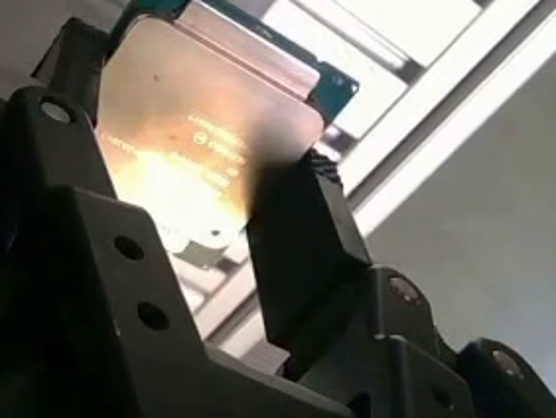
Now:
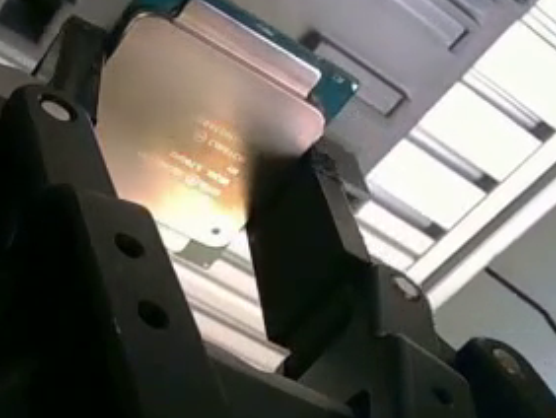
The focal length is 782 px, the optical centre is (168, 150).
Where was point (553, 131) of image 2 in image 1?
[423, 69]
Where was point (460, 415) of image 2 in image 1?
on the gripper
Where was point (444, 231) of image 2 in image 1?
hidden
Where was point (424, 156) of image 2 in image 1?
hidden
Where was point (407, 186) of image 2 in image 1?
hidden
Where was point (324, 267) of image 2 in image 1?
on the gripper
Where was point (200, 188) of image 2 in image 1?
moved
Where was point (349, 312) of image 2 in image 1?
on the gripper
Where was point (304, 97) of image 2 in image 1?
moved
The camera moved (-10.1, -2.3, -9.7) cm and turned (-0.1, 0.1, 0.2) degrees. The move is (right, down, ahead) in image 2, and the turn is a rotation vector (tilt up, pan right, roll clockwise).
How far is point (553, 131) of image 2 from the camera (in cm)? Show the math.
In image 1: (423, 69)
Lens distortion: small
With the camera's turn undone = (423, 69) rotated by (0.1, -0.1, -0.2) degrees = (421, 67)
Parallax in x = 421 - 553 = -132 px
Pixels from centre = 421 - 168 = 253 px
Depth = (focal length · move right - pixels from centre · move ahead) / parallax = (782 · (-10.1) - 253 · (-9.7)) / (-132) = (-7898.2 - (-2454.1)) / (-132) = -5444.1 / (-132) = 41.2 cm
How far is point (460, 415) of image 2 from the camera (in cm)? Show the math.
In image 1: it moves with the camera, so can't triangulate
Depth ≈ 9.0 cm
